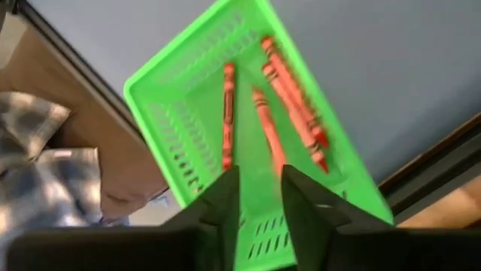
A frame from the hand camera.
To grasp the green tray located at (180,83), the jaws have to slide left.
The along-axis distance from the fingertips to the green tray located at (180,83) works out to 104mm.
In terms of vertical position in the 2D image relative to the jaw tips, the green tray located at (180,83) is further up.
